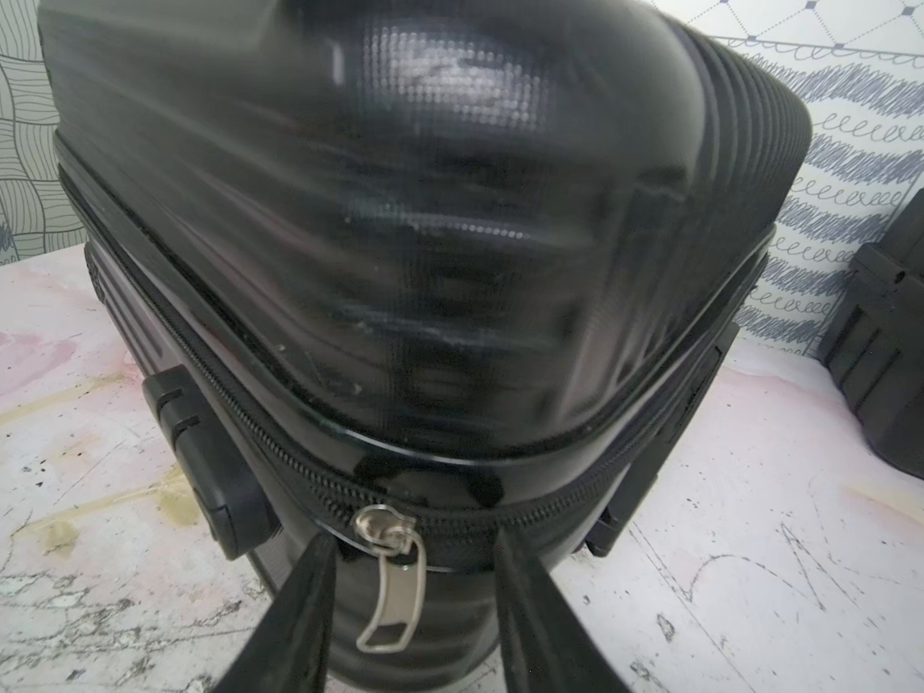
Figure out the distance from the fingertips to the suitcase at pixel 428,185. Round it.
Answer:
About 0.08 m
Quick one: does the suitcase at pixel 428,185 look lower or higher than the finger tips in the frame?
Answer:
Higher
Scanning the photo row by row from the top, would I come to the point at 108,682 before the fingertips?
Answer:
No
